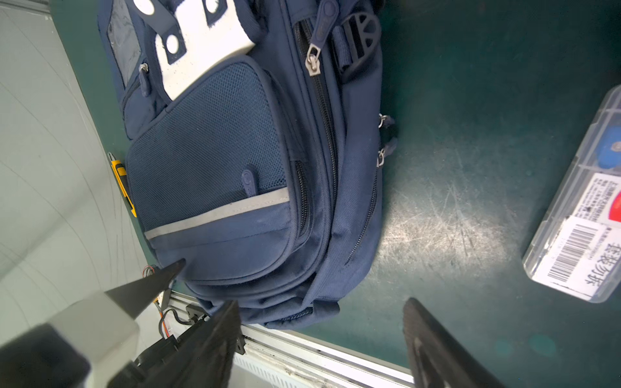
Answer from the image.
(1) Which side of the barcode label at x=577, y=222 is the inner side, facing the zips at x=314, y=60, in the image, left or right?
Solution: left
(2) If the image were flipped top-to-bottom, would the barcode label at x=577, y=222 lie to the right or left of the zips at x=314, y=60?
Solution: right
